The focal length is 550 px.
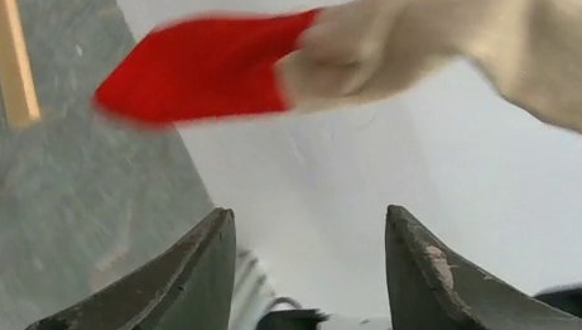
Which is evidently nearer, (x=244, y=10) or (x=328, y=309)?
(x=244, y=10)

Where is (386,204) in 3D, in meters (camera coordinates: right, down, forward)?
(0.139, 0.056, 0.786)

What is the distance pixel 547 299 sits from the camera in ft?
1.664

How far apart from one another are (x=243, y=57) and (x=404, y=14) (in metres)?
0.065

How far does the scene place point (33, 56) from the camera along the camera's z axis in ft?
1.742

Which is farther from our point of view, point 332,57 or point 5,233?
point 5,233

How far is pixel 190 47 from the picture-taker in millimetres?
223

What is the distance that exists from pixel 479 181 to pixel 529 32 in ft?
1.981

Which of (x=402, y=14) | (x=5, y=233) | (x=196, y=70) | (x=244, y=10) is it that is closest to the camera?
(x=402, y=14)

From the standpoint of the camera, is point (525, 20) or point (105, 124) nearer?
point (525, 20)

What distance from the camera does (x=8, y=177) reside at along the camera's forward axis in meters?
0.442

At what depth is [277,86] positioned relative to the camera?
20.3cm

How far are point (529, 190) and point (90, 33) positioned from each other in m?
0.608

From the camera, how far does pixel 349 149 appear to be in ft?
2.547

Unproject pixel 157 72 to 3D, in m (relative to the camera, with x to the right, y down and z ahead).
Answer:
(-0.054, -0.037, 0.222)

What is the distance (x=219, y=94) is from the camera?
214mm

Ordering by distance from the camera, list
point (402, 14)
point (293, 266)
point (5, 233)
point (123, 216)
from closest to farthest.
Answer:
point (402, 14) → point (5, 233) → point (123, 216) → point (293, 266)

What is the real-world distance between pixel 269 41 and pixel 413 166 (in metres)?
0.591

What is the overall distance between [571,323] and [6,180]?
453mm

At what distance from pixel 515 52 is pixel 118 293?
155mm

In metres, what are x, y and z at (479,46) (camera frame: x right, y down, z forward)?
(0.063, -0.039, 0.177)

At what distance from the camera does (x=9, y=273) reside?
40.9cm

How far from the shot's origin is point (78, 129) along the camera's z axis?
555mm
